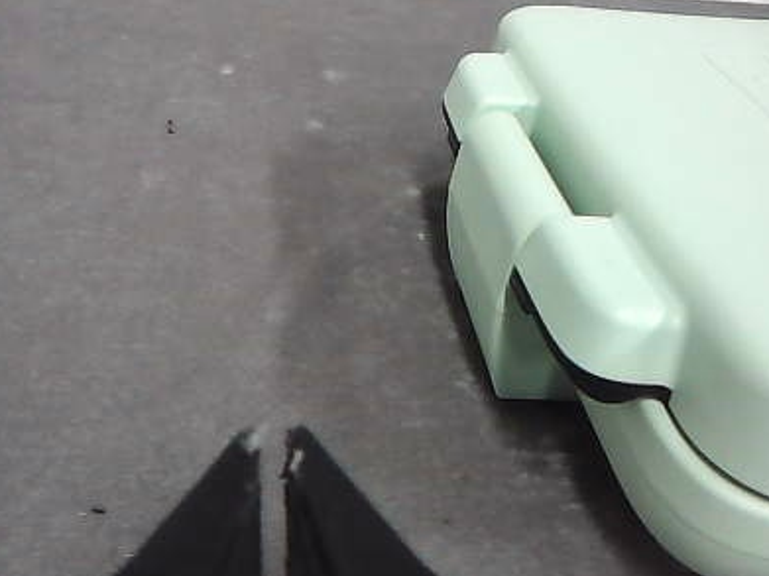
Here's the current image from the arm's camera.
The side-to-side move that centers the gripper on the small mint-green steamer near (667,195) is 10.9 centimeters right.
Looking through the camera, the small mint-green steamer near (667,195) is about 25.1 centimeters away.
